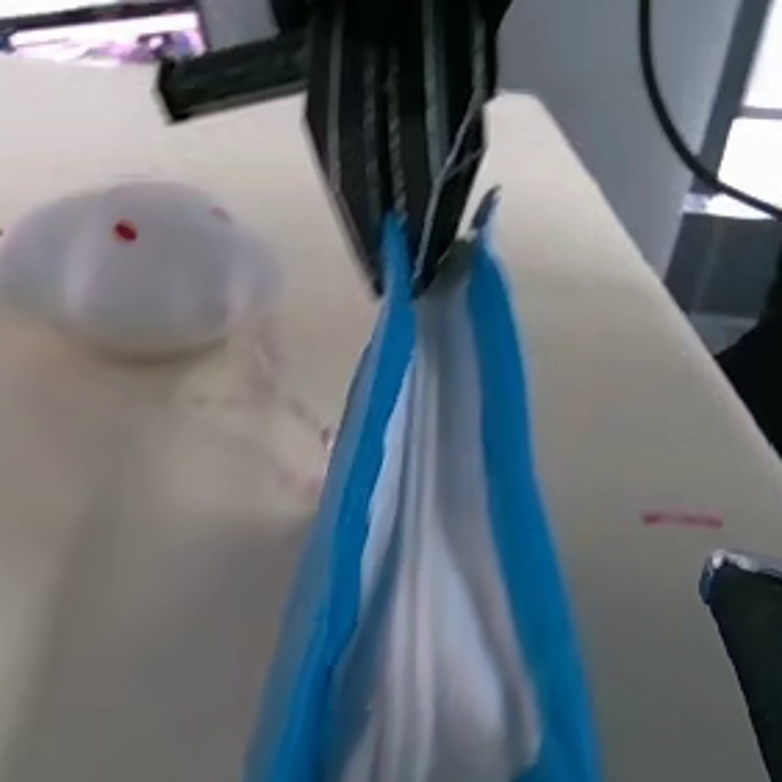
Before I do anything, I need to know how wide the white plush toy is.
0.073 meters
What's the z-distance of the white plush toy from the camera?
0.323 meters
